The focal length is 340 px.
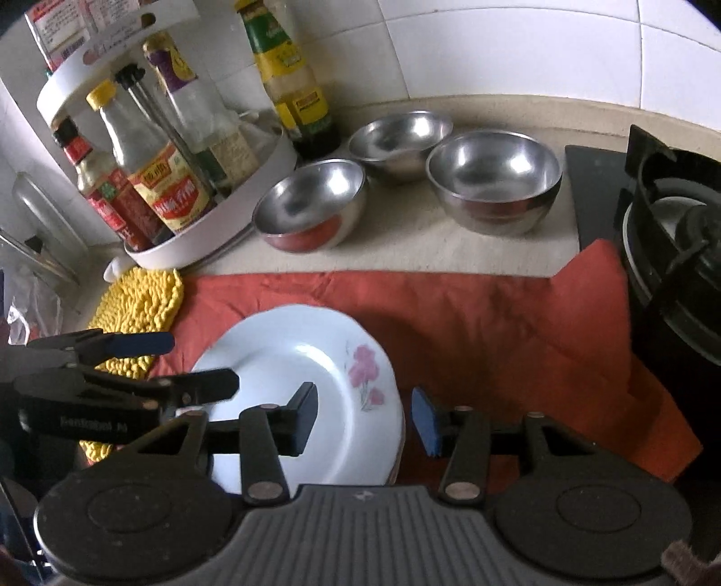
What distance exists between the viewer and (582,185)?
26.3 cm

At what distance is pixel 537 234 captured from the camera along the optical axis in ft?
0.823

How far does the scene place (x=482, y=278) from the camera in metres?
0.237

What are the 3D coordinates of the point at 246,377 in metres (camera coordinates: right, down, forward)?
(-0.071, 0.038, 0.194)

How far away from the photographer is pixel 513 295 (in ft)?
0.722

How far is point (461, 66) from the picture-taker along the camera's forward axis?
12.93 inches

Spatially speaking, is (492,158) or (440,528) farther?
(492,158)

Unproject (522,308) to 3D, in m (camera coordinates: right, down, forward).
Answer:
(0.108, -0.004, 0.213)

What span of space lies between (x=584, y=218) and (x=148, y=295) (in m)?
0.485

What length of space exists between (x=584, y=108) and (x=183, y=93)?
18.35 inches

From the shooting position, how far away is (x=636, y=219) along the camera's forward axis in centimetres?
18.8

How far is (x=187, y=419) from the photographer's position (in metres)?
0.081

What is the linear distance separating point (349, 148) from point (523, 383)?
0.287 meters

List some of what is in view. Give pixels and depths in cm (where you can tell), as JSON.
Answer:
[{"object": "black gas stove", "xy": [667, 235]}, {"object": "red cloth", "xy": [496, 325], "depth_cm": 21.3}, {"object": "tiled wall", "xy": [496, 45], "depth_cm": 28.6}]

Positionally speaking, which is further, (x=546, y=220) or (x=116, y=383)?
(x=546, y=220)

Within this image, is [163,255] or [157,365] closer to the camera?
[157,365]

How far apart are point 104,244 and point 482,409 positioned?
688mm

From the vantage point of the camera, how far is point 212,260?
15.13 inches
